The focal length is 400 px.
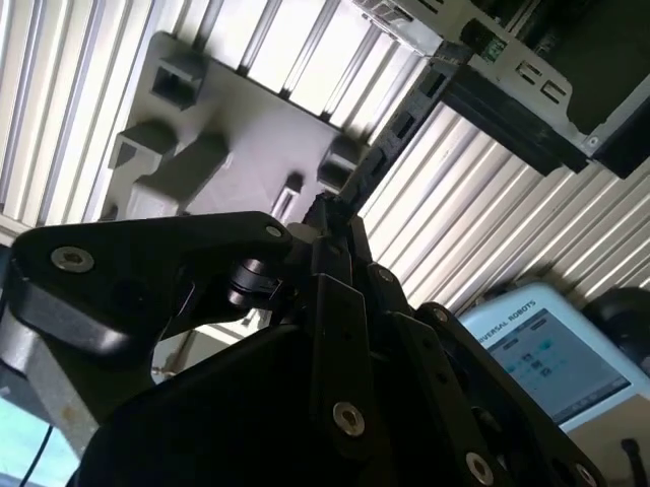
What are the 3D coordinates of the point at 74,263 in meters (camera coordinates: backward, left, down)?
(-0.069, 0.043, 0.004)

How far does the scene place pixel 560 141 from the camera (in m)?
0.204

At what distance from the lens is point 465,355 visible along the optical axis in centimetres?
10.3

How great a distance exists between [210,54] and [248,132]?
68 millimetres

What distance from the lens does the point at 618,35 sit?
0.759 feet

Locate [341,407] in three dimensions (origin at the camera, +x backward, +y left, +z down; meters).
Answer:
(-0.065, -0.003, 0.027)

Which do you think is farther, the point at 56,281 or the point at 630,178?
the point at 630,178

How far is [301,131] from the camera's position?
1.154 feet

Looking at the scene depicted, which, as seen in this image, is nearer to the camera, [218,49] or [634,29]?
[634,29]

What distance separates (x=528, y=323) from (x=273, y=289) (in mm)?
382

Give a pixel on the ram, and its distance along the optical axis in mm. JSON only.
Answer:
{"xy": [391, 137], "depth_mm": 146}

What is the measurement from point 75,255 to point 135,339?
0.067ft

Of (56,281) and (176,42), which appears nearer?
(56,281)

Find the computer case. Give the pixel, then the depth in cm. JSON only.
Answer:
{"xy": [528, 81], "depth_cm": 17.5}

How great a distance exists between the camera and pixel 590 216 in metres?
0.386

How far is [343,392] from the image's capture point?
68 millimetres

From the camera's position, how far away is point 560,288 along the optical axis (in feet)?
1.403

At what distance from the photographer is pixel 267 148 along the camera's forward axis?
35.9 cm

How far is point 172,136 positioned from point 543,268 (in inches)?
15.25
